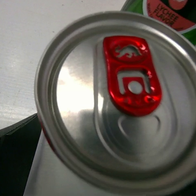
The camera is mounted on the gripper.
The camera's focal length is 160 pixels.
In the pointing direction, the distance still to close between the jaws and the green lychee-labelled bottle at (191, 24) is 1.1cm.
Relative to my fingers, the green lychee-labelled bottle at (191, 24) is on my right.
